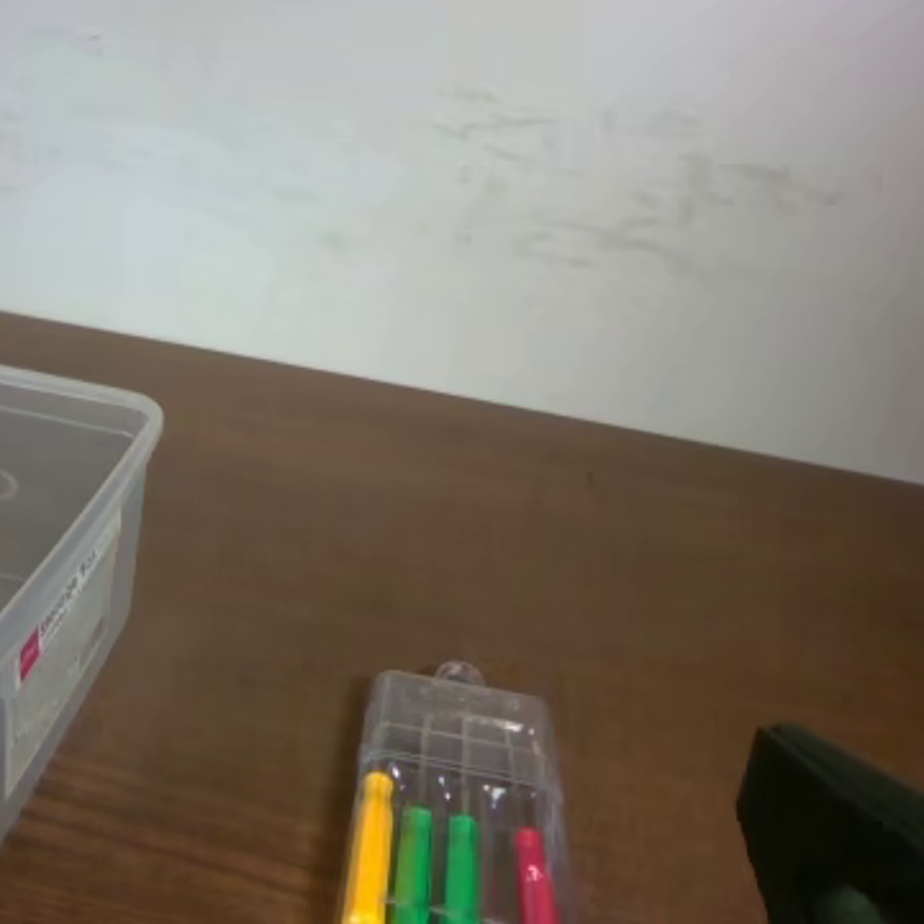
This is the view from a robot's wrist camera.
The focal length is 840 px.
The Euclidean distance from the gripper fingertips to the container near (460,830) is 8.3 inches.
